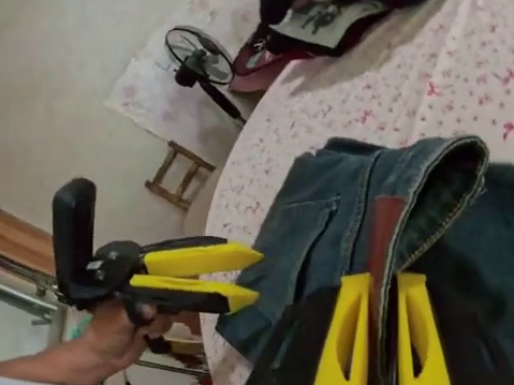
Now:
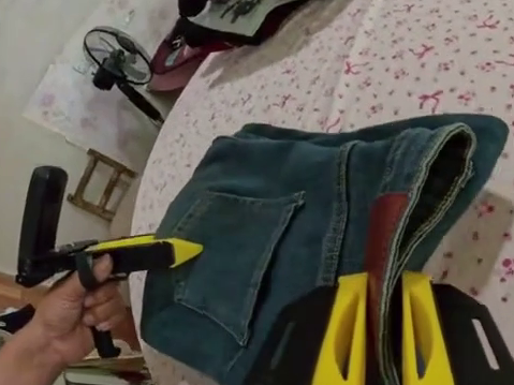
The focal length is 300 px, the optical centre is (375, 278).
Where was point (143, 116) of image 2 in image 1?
[223, 114]
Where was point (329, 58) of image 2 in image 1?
[411, 76]
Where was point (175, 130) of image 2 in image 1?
[255, 134]
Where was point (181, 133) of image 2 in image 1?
[261, 138]
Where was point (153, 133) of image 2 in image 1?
[233, 133]
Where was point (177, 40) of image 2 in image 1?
[259, 43]
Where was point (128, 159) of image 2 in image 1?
[207, 153]
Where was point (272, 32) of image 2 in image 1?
[353, 44]
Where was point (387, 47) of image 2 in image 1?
[471, 69]
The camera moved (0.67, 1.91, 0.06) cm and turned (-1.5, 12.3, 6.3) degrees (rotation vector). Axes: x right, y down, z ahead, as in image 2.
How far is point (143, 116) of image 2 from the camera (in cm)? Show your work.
In image 1: (223, 114)
Lens distortion: too large to triangulate
Depth ~ 130.6 cm
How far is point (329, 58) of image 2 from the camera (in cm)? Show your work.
In image 1: (411, 76)
Lens distortion: too large to triangulate
Depth ~ 36.3 cm
